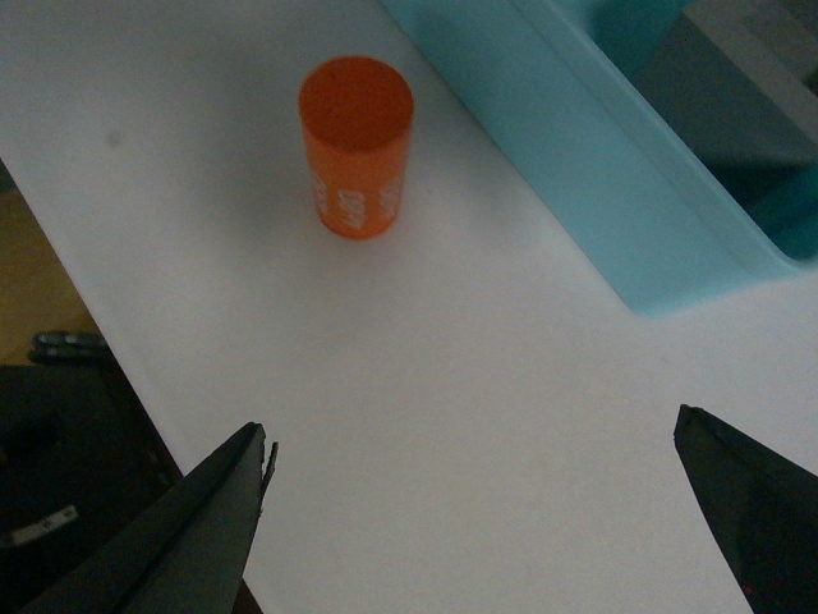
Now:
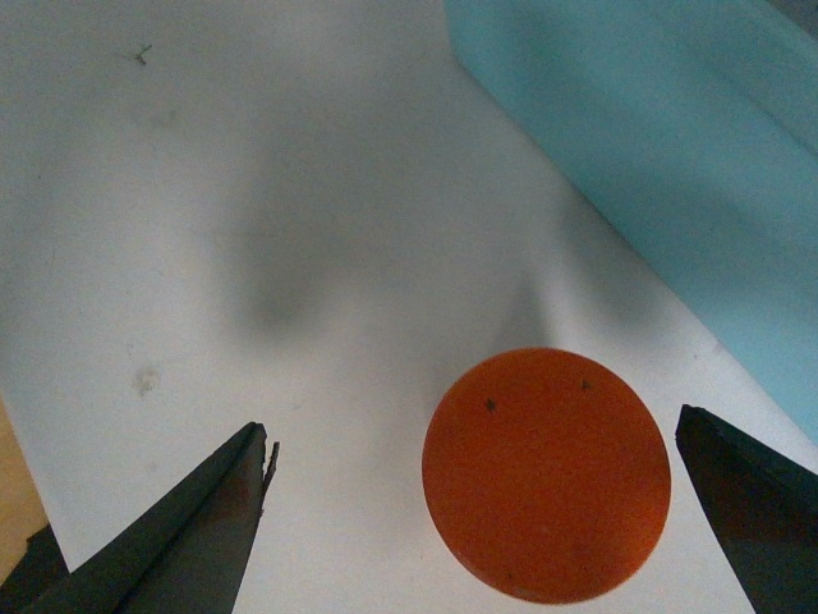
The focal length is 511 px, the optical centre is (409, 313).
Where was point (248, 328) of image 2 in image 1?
[185, 117]
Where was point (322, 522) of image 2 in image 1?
[234, 232]
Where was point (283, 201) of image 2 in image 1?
[211, 40]
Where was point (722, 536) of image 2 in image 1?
on the gripper
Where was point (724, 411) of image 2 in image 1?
[480, 186]
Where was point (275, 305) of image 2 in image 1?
[204, 104]
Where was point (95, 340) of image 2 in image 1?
[69, 116]
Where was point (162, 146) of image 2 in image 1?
out of view
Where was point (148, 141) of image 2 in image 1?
out of view
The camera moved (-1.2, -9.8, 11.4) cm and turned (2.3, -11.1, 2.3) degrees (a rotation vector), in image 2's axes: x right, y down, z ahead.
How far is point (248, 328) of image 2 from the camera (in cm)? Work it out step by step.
In image 1: (185, 117)
Lens distortion: small
With the camera's turn undone = (185, 117) rotated by (-2.3, 11.1, -2.3) degrees = (291, 158)
Shift in y = 158 - 328 = -170 px
Pixels from centre = 158 - 313 = -155 px
Depth = (focal length * move down - pixels from centre * move ahead) / shift = (511 * (-9.8) - (-155) * 11.4) / (-170) = (-5007.8 - (-1767)) / (-170) = -3240.8 / (-170) = 19.1 cm
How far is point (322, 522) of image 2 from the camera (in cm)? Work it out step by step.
In image 1: (234, 232)
Lens distortion: small
With the camera's turn undone = (234, 232) rotated by (-2.3, 11.1, -2.3) degrees = (337, 261)
Shift in y = 261 - 522 = -261 px
Pixels from centre = 261 - 313 = -52 px
Depth = (focal length * move down - pixels from centre * move ahead) / shift = (511 * (-9.8) - (-52) * 11.4) / (-261) = (-5007.8 - (-592.8)) / (-261) = -4415 / (-261) = 16.9 cm
